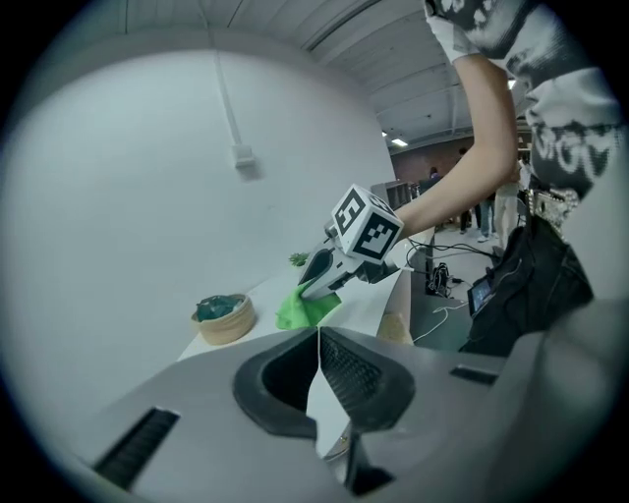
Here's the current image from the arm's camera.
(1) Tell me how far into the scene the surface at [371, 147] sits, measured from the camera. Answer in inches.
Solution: It's about 53 inches away.
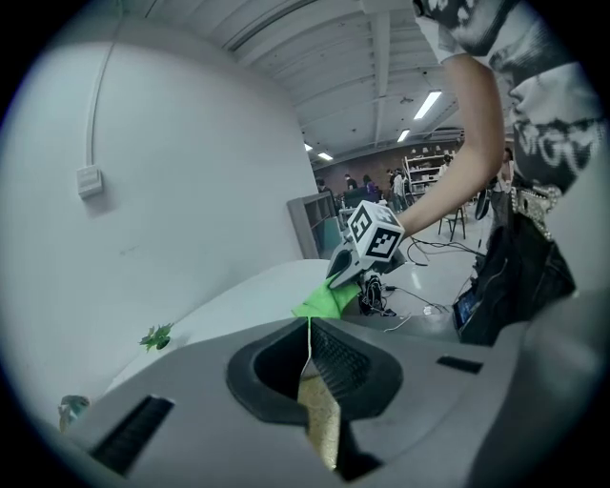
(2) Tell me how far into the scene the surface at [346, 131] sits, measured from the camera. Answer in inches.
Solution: It's about 124 inches away.
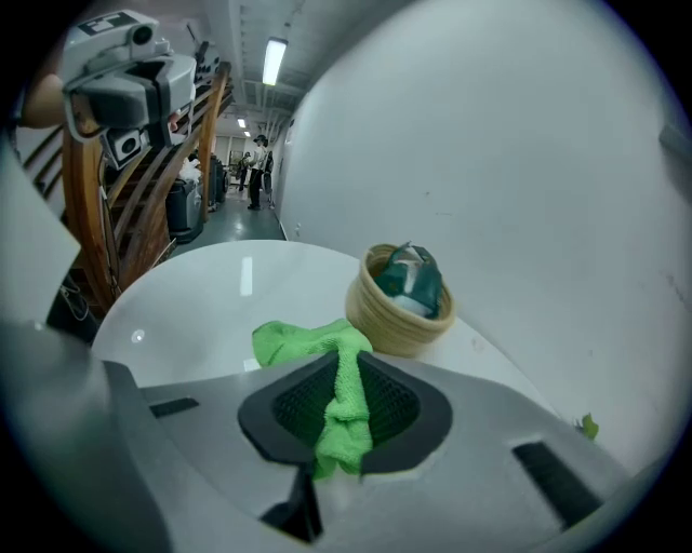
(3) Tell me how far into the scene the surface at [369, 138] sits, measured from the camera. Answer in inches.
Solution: It's about 23 inches away.
